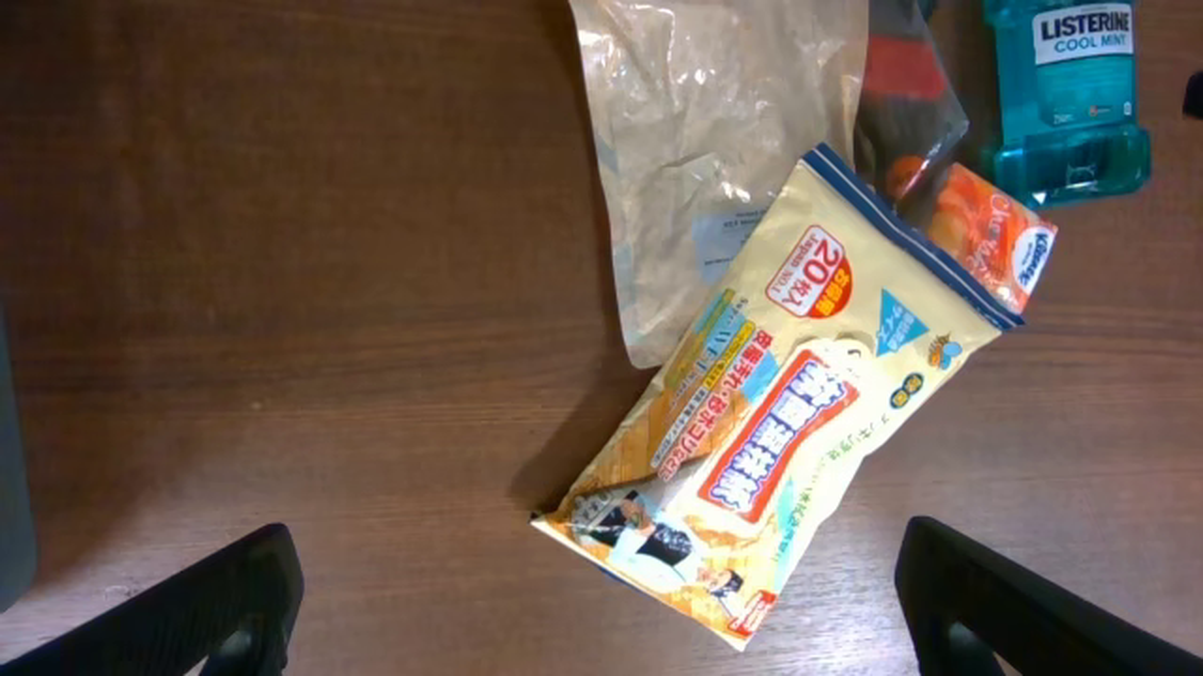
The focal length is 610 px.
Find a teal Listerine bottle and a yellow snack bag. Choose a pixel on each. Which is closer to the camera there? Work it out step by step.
Teal Listerine bottle: at (1072, 158), depth ≈ 31.0 cm
Yellow snack bag: at (846, 320), depth ≈ 27.4 cm
Comparison: 27.4 < 31.0
Closer to the camera: yellow snack bag
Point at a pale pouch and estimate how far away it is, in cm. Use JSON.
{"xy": [720, 76], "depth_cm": 28.6}
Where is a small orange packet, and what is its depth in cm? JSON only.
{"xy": [987, 231], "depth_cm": 31.1}
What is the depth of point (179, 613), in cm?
6.9
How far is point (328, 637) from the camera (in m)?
0.299
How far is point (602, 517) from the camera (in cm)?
28.3
